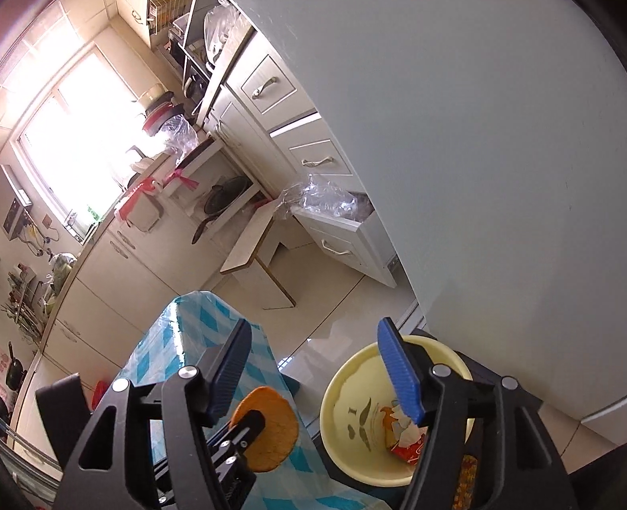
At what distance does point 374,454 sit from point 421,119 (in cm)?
46.4

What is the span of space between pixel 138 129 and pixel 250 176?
106.7cm

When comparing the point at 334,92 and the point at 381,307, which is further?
the point at 381,307

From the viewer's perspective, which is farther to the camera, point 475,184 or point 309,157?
point 309,157

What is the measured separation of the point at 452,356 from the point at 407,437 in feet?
0.714

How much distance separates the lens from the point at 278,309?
3.033 ft

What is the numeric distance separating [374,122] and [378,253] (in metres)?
0.398

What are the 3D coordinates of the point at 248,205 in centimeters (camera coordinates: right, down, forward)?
(-30.4, -23.2, 111.1)

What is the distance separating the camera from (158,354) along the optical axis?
13.25 inches

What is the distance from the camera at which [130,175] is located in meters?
1.250

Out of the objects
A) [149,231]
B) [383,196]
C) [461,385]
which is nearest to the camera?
[461,385]

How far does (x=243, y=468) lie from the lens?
0.297 ft

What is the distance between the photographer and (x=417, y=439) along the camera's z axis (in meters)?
0.315

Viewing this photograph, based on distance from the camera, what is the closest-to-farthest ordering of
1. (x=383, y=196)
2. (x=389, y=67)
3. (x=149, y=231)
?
(x=389, y=67), (x=383, y=196), (x=149, y=231)

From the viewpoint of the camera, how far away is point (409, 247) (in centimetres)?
27.7

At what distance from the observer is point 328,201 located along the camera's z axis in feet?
1.923

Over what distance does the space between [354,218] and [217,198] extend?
2.673 feet

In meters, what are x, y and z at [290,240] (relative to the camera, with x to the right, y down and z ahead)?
(-0.107, -0.067, 1.125)

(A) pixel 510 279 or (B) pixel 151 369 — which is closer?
(A) pixel 510 279

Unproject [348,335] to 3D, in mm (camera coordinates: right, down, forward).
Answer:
(102, 232, 677)

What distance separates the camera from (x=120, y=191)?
4.240 ft

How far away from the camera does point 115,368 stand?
3.599 ft

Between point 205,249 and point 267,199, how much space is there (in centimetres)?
47.4
